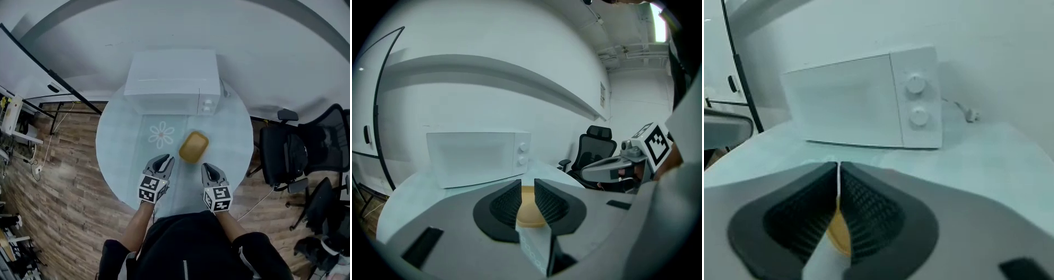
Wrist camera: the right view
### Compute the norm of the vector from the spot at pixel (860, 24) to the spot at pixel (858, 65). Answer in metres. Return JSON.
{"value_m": 0.425}

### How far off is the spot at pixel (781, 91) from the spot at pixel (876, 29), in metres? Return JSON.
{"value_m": 0.839}

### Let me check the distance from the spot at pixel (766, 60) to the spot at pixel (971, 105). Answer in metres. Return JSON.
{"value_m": 1.289}

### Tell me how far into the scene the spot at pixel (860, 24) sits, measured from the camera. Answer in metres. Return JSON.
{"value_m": 0.623}

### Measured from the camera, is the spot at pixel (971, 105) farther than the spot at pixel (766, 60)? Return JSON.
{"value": false}

